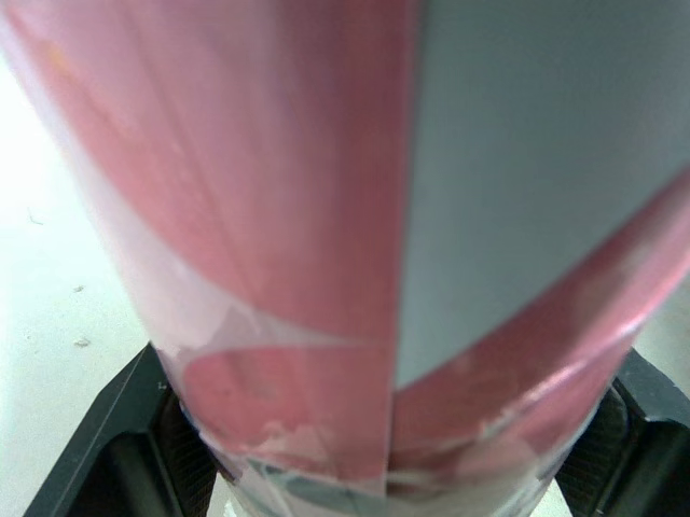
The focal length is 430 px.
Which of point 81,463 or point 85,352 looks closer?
point 81,463

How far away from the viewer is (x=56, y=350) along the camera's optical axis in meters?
0.129

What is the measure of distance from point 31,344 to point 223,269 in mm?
119

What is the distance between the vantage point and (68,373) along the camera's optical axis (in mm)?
126

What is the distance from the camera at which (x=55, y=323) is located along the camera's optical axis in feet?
0.434

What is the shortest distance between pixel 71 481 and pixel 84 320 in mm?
91

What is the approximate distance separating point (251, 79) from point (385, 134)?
1.4cm

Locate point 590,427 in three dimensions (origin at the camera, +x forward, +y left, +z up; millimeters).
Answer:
(63, -36, -25)

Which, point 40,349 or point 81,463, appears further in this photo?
point 40,349

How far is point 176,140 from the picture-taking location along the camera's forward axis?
0.047m

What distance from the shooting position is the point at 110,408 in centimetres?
6.0

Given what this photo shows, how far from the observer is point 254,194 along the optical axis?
4.6 cm

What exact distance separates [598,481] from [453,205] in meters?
0.053

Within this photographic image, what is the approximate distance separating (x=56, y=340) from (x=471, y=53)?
14.3 cm

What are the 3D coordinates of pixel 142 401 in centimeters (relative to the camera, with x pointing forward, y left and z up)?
(6.1, 3.0, -2.1)

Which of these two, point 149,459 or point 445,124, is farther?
point 149,459

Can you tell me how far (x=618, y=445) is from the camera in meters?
0.060

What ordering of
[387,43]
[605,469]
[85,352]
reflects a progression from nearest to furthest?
[387,43] → [605,469] → [85,352]

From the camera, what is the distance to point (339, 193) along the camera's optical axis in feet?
0.141

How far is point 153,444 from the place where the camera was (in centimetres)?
6.3

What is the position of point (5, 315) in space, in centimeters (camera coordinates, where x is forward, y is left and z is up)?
(13.5, 11.1, -1.8)

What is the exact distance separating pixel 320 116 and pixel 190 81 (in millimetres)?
15

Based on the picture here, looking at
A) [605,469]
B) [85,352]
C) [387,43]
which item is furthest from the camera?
[85,352]
